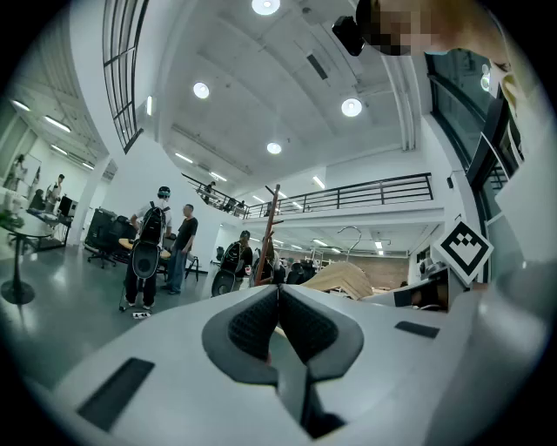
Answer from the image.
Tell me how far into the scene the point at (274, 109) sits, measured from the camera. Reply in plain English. Estimated at 4.01 m.
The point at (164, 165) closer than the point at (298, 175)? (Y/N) Y
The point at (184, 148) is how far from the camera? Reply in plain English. Roughly 5.95 m.
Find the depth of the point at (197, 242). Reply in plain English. It's roughly 4.32 m from the lens.
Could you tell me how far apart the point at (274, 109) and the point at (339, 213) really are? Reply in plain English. Approximately 4.42 m.
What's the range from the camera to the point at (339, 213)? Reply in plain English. 3.70 m or so.
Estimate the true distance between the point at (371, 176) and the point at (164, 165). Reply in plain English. Estimated: 6.99 m.
